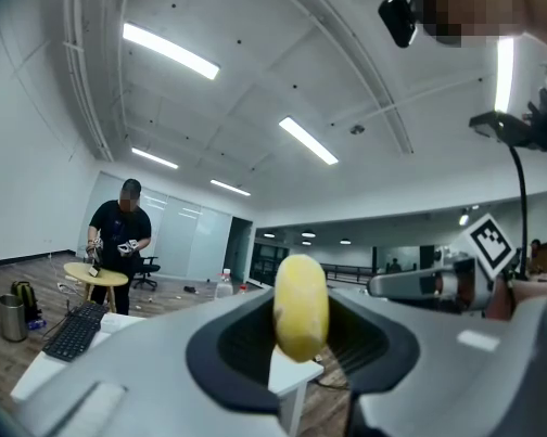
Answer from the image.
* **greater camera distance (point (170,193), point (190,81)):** Point (170,193).
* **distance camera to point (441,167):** 2.00m.
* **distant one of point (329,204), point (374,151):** Point (329,204).
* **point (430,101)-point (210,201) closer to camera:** Point (430,101).
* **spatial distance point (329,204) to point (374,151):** 1.66m.
